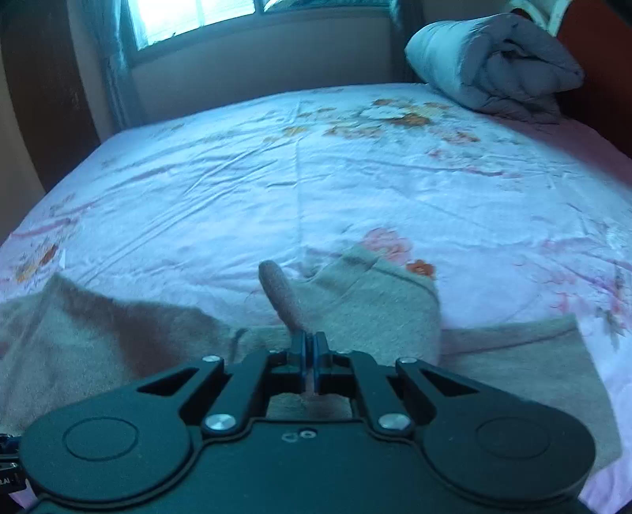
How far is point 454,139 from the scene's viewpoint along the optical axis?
495mm

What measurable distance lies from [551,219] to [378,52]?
1.567 metres

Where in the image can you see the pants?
(371, 300)

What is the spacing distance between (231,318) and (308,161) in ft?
1.039

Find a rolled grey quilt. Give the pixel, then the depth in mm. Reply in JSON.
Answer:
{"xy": [497, 63], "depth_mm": 526}

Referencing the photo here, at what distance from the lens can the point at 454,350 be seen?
191 mm

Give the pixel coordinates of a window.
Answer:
(197, 15)

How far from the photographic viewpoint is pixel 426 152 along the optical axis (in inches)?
17.96

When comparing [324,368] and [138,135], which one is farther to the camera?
[138,135]

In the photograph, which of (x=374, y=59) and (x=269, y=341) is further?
(x=374, y=59)

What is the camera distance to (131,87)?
1297 mm

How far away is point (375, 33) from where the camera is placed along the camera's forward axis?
1.249 meters

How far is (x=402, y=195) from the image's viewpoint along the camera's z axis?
1.170ft

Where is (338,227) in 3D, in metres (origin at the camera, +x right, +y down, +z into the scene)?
(0.032, -0.045, 0.321)

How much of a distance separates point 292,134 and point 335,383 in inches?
23.84

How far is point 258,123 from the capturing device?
708 mm

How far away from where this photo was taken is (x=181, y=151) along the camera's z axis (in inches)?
25.64

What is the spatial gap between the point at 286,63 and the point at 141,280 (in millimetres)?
1560

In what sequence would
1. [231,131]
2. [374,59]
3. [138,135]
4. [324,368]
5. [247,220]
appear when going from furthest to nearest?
[374,59], [138,135], [231,131], [247,220], [324,368]

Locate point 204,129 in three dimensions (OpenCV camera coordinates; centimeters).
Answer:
(-32.0, -42.3, 79.1)
